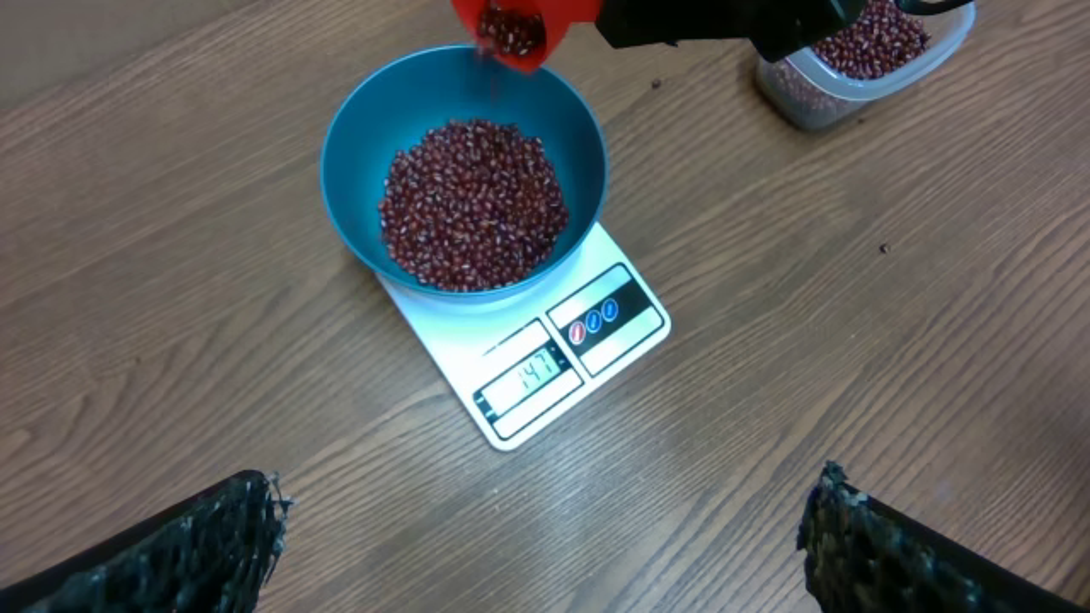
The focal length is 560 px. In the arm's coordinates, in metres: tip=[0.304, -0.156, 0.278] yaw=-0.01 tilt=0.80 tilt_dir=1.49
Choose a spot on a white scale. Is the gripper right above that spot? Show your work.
White scale: pixel (528, 349)
Where the gripper would land: (514, 504)
Offset right in the image: about 0.007 m
Offset up in the image: about 0.099 m
Image right, in the arm's axes = (cos(yaw), sin(yaw)) = (cos(-0.01), sin(-0.01)) = (1.000, -0.010)
Image up, in the arm's axes = (-sin(yaw), cos(yaw)) = (0.010, 1.000)
Move = offset right * image right + offset up * image up = 0.007 * (1.000, -0.010) + 0.099 * (0.010, 1.000) = (0.008, 0.099) m
Goal = tip + move = (0.304, -0.156) + (0.008, 0.099) = (0.312, -0.057) m
Distance to move = sqrt(0.008^2 + 0.099^2) = 0.099 m
Lined up (within 0.02 m)? 0.099 >= 0.02, so no
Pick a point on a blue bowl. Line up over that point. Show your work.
Blue bowl: pixel (445, 84)
Where the gripper would land: (514, 504)
Offset right in the image: about -0.054 m
Offset up in the image: about 0.262 m
Image right, in the arm's axes = (cos(yaw), sin(yaw)) = (cos(-0.01), sin(-0.01)) = (1.000, -0.010)
Image up, in the arm's axes = (-sin(yaw), cos(yaw)) = (0.010, 1.000)
Move = offset right * image right + offset up * image up = -0.054 * (1.000, -0.010) + 0.262 * (0.010, 1.000) = (-0.051, 0.263) m
Goal = tip + move = (0.304, -0.156) + (-0.051, 0.263) = (0.253, 0.107) m
Distance to move = sqrt((-0.051)^2 + 0.263^2) = 0.268 m
Lined up before moving (within 0.02 m)? 0.268 >= 0.02, so no
